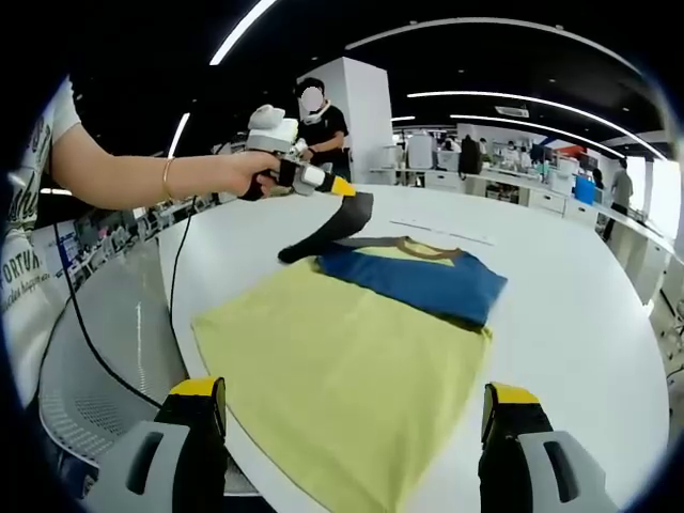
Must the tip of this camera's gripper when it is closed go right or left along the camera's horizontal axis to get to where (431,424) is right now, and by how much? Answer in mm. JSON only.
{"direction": "right", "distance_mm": 53}

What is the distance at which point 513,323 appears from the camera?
22.4 centimetres

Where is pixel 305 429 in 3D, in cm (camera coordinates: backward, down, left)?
(-15.7, 13.0, 3.9)

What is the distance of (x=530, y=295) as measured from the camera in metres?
0.263

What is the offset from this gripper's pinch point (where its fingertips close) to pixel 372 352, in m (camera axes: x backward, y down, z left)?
(-0.098, 0.024, -0.011)

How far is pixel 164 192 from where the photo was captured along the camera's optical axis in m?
0.193

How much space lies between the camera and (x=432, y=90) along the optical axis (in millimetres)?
3624

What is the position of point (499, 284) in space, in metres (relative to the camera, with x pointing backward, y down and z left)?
(-0.299, 0.014, -0.231)

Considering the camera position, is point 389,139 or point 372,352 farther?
point 389,139

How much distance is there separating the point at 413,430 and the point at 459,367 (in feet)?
0.257

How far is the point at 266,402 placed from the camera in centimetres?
18.1

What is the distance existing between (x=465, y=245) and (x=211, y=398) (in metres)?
0.493

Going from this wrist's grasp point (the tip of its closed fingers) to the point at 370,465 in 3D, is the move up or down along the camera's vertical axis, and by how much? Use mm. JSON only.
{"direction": "down", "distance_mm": 86}

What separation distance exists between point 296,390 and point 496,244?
18.96 inches

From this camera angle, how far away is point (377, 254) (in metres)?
0.421

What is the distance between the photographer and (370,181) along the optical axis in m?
2.892

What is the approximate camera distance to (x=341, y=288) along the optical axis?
333 mm

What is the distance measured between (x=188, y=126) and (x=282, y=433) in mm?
5678

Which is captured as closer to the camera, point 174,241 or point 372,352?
point 372,352

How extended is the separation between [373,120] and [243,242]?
3126 millimetres

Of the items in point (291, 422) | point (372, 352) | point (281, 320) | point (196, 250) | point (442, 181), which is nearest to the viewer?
point (291, 422)

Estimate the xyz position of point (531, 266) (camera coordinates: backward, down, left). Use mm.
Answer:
(-335, -18, -347)

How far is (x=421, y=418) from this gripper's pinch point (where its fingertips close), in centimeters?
8.2

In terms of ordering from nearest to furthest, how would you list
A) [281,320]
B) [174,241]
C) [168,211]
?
[281,320] < [174,241] < [168,211]

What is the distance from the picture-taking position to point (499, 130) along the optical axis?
3.934 meters

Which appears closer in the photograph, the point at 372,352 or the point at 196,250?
the point at 372,352

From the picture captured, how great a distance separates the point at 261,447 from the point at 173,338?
246 mm
